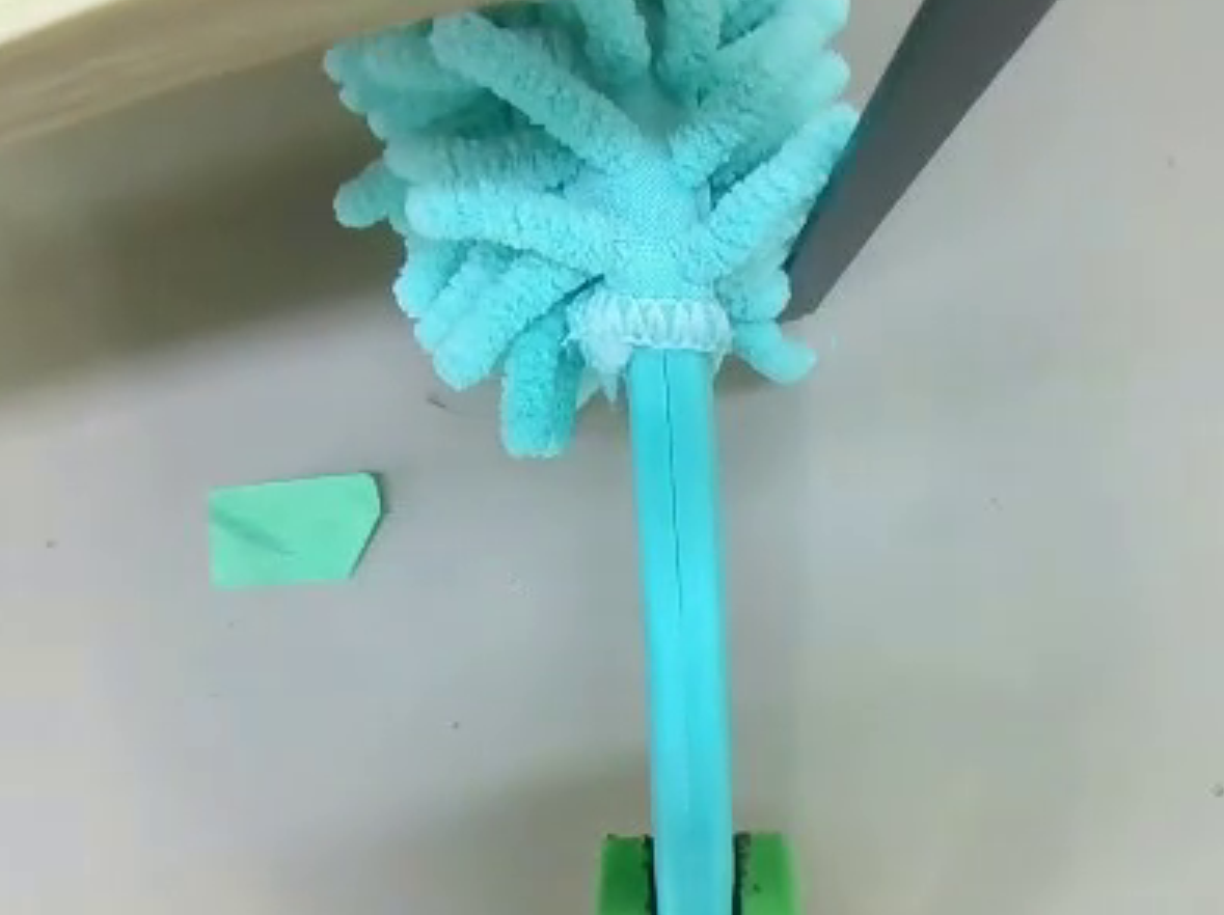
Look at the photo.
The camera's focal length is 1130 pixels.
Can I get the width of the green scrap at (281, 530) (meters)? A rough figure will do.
0.02m or so.
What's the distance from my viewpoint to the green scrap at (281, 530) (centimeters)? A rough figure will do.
Roughly 22cm from the viewpoint.
